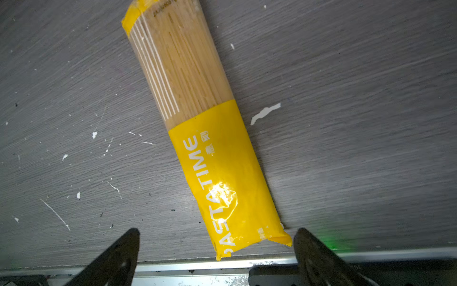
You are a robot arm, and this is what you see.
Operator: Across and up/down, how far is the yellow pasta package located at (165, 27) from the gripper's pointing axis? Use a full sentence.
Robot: The in-plane displacement from the gripper axis to the yellow pasta package located at (165, 27) amounts to 5.2 cm to the left and 11.2 cm up.
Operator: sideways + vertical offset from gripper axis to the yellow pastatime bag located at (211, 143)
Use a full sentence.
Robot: To line the gripper up with the yellow pastatime bag located at (211, 143) in its own frame, it should move 1.0 cm to the left and 2.1 cm up.
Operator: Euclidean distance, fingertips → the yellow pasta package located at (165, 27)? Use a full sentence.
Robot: The yellow pasta package located at (165, 27) sits 16.8 cm from the gripper's fingertips.
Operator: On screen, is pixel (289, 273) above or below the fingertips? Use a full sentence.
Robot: Pixel (289, 273) appears below the fingertips in the photo.
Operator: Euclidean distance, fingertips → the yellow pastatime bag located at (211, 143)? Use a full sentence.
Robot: The yellow pastatime bag located at (211, 143) sits 7.6 cm from the gripper's fingertips.
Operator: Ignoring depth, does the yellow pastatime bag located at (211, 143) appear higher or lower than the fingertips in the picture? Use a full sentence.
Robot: The yellow pastatime bag located at (211, 143) is higher in the picture.
